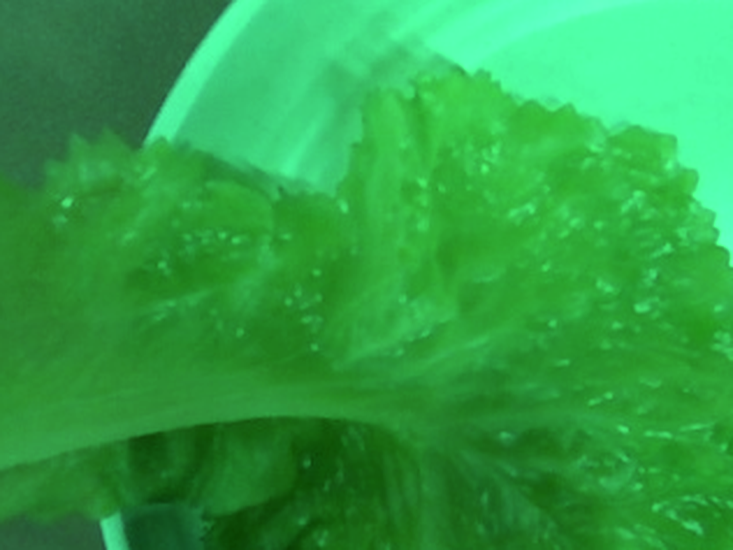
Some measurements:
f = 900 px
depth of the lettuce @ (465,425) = 13.4 centimetres
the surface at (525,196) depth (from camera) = 13.5 centimetres
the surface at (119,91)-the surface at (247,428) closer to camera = the surface at (247,428)
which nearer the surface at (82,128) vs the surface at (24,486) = the surface at (24,486)
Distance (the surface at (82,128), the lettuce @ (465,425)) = 7.9 centimetres
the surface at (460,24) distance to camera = 14.0 centimetres
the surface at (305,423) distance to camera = 13.4 centimetres
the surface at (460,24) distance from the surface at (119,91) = 5.7 centimetres
